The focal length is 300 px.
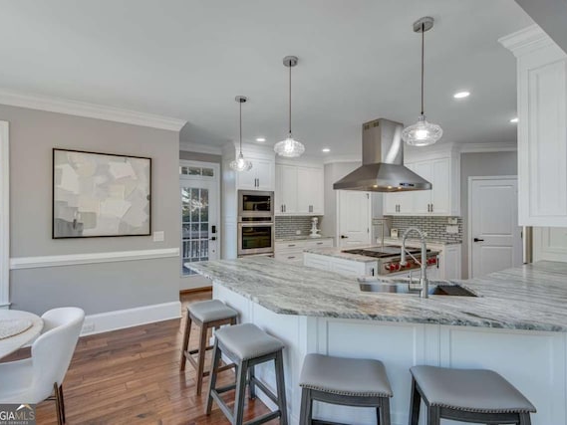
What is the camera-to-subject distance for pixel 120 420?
6.53 ft

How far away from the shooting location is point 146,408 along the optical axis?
211 cm

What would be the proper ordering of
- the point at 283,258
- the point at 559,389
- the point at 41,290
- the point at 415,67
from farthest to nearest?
the point at 283,258 → the point at 41,290 → the point at 415,67 → the point at 559,389

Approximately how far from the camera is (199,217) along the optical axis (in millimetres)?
5362

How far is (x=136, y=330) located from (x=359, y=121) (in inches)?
147

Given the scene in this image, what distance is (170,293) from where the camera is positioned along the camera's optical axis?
3884 millimetres

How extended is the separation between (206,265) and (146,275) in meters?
1.45

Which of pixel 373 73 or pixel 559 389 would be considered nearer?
pixel 559 389

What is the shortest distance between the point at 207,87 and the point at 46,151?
187 centimetres

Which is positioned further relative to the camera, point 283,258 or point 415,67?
point 283,258

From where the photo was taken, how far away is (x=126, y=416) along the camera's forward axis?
6.65 ft

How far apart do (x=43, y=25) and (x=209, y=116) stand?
6.30 feet

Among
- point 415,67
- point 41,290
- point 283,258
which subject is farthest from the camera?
point 283,258

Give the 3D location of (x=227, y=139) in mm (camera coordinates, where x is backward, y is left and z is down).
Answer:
(-4913, 917, -1202)

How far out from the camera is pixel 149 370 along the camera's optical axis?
2.62 m

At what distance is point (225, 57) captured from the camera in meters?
2.26

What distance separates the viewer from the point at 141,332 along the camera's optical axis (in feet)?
11.2

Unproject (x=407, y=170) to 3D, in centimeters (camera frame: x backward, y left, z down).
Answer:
(-318, -135, -45)

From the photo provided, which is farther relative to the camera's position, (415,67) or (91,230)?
(91,230)

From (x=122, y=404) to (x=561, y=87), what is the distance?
352cm

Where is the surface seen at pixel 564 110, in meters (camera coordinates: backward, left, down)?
(-1.66, -1.62, -0.58)

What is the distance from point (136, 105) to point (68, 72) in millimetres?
790

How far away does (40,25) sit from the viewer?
191cm
